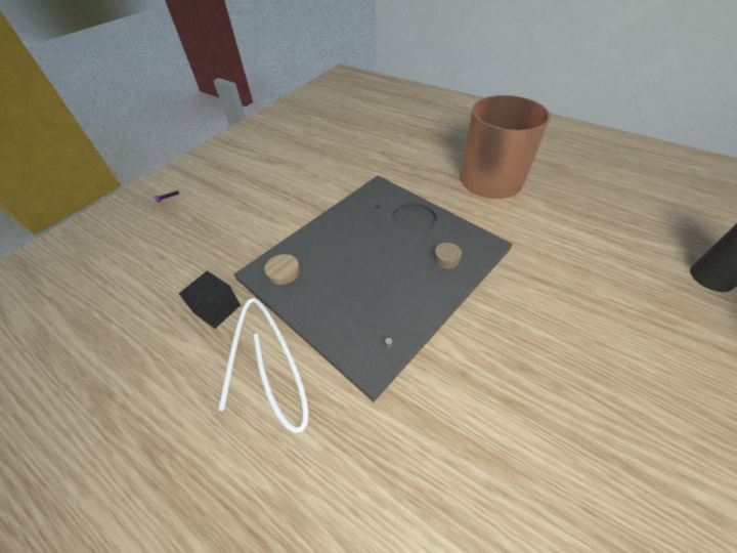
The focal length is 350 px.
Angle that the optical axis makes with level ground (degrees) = 51
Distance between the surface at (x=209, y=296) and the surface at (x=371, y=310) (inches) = 5.0
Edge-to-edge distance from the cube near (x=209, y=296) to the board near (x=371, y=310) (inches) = 0.6
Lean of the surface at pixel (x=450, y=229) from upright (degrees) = 90
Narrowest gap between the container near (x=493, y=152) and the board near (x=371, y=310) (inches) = 2.0
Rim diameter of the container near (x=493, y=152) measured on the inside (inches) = 2.7
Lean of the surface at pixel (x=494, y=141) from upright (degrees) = 0
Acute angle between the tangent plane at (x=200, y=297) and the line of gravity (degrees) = 90
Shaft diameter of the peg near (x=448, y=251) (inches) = 0.9
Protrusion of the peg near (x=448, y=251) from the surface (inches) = 0.4
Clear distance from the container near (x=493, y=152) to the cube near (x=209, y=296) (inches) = 10.6
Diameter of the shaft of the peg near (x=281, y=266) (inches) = 1.2
